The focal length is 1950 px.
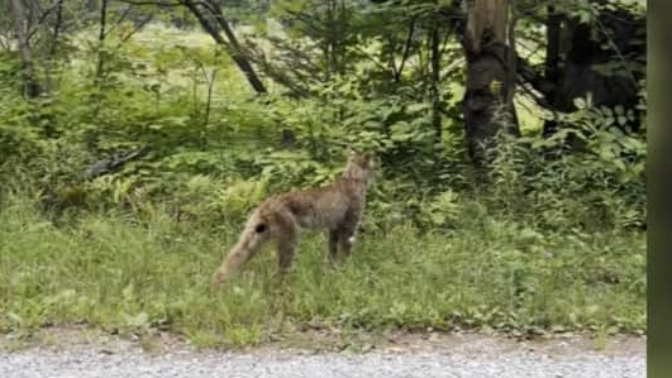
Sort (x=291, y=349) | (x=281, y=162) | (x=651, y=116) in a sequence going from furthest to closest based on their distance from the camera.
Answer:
(x=281, y=162) > (x=291, y=349) > (x=651, y=116)

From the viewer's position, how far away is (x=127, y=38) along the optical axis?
9.79 m

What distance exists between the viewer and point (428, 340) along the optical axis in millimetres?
7756

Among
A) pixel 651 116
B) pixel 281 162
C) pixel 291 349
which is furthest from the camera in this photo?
pixel 281 162

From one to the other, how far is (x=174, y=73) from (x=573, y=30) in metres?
2.00

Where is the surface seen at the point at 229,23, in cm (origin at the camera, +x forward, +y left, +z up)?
(976, 53, 83)

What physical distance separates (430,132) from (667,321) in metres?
5.72

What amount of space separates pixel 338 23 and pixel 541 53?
1.02 m

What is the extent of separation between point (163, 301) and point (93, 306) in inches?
11.7

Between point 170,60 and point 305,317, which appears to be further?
point 170,60

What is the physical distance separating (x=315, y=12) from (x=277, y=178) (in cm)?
102

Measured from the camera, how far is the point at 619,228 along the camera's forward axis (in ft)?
29.7

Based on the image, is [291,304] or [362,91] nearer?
[291,304]

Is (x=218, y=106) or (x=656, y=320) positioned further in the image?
(x=218, y=106)

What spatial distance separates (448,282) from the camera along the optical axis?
8409mm

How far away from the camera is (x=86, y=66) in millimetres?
9798

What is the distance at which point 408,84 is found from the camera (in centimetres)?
962

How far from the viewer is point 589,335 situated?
7.87 metres

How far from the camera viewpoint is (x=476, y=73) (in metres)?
9.50

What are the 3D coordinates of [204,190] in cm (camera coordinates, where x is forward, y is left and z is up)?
(916, 62, -1)

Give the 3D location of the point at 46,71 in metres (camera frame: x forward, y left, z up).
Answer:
(9.86, 1.47, 0.60)

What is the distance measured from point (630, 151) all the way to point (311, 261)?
1.84 meters

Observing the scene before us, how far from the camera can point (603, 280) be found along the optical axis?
8.52 meters
